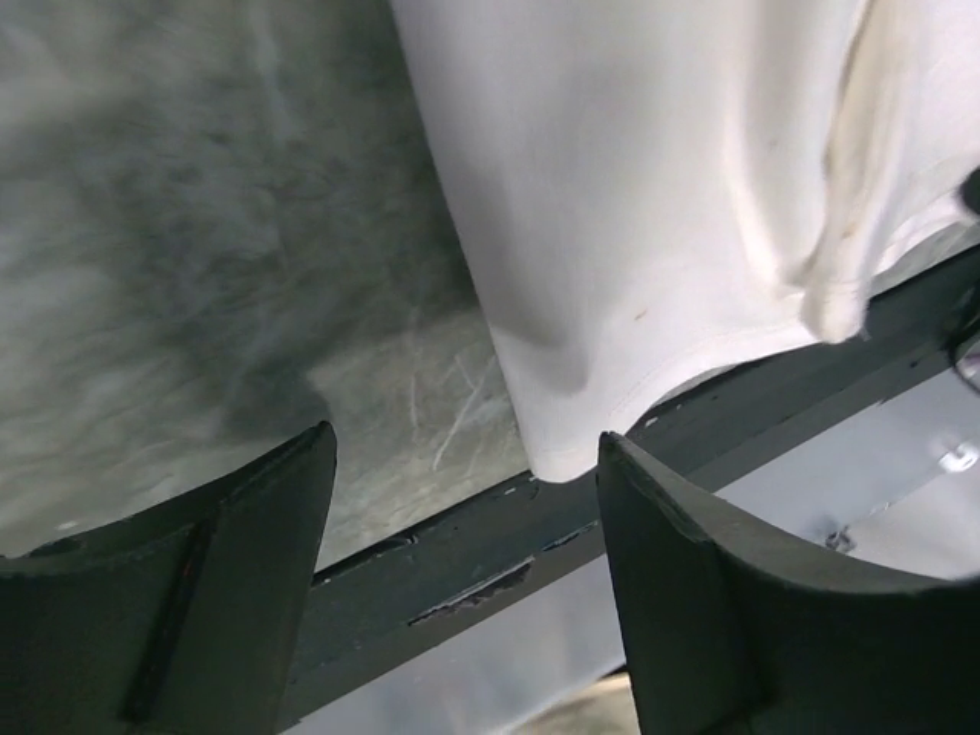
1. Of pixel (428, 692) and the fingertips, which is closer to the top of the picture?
The fingertips
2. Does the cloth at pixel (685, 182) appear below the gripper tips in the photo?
No
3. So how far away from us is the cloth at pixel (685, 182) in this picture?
About 146 mm
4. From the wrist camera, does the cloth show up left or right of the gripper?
Right
